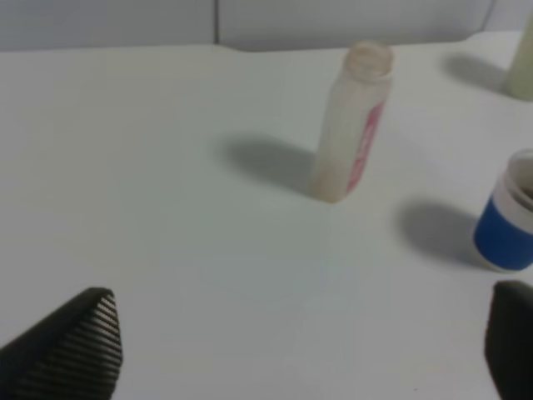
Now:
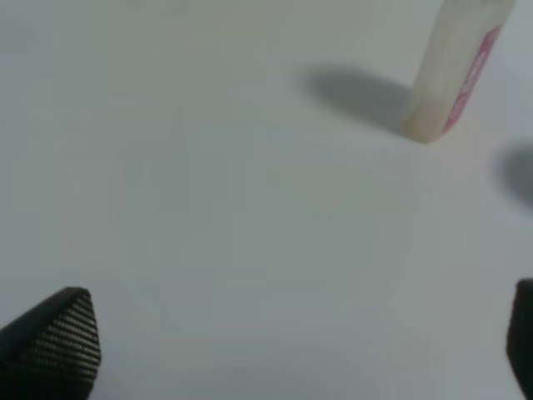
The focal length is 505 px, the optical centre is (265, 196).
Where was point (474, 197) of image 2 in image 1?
[376, 249]
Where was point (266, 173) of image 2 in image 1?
[189, 240]
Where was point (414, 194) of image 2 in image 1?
[324, 250]
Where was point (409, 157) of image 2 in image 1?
[318, 217]
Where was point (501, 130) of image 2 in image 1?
[396, 188]
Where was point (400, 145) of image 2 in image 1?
[310, 206]
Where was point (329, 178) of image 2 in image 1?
[248, 241]
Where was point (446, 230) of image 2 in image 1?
[354, 282]
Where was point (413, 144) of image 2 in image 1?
[321, 205]
